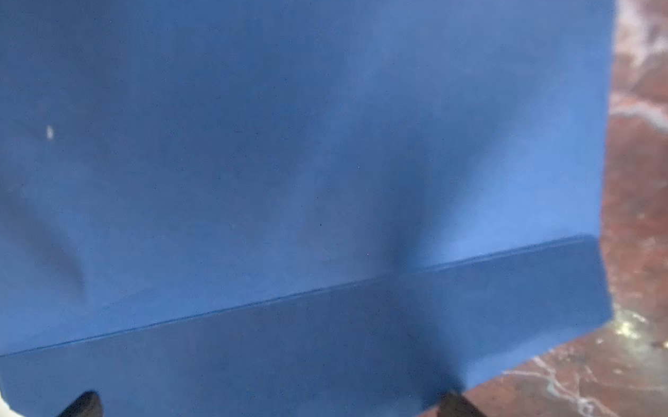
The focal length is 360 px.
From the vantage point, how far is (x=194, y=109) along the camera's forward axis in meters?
0.068

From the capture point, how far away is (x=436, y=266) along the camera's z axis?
0.320 feet

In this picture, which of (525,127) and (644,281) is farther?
(644,281)

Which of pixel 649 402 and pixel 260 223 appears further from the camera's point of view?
pixel 649 402

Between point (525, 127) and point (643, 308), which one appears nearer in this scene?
point (525, 127)

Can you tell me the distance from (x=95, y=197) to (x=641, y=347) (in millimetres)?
154

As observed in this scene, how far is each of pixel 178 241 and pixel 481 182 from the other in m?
0.074

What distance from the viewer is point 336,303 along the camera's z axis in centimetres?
10.7

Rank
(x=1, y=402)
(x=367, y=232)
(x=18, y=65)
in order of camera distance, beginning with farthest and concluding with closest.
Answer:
(x=1, y=402) > (x=367, y=232) > (x=18, y=65)

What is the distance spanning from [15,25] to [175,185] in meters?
0.041

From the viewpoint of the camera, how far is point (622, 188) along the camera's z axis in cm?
8.3

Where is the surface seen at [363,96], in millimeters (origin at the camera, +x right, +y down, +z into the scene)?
(5, -19, 68)

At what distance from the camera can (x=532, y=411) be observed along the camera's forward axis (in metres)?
0.149

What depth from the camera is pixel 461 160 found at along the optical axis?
78 millimetres

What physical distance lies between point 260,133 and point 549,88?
0.169 feet

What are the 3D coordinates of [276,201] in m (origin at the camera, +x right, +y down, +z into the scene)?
(-0.014, -0.002, 0.083)

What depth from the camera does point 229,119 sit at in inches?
2.73

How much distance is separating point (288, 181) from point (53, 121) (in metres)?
0.053

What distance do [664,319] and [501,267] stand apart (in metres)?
0.047

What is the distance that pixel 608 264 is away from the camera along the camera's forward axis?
0.097m

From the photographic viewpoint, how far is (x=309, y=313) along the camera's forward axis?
110mm

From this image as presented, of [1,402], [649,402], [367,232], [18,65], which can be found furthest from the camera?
[1,402]

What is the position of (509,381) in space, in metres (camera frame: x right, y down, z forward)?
(0.057, 0.054, 0.135)
